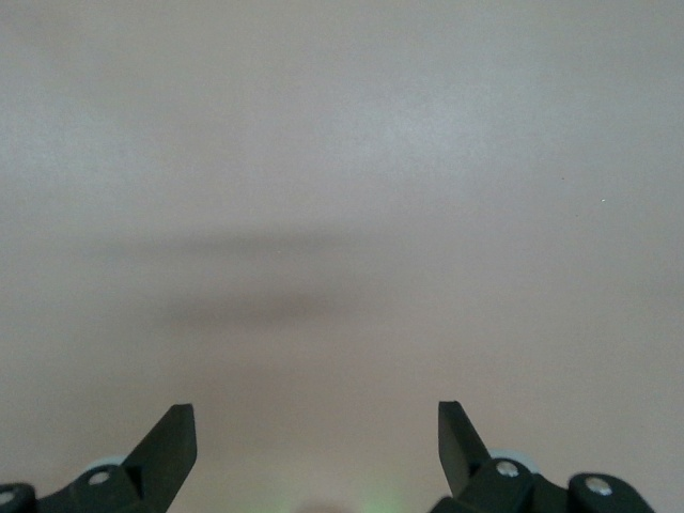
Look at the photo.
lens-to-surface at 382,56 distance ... 54.6 cm
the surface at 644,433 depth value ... 64.1 cm
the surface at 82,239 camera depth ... 60.6 cm
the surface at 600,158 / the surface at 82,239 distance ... 74.7 cm
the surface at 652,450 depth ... 64.6 cm
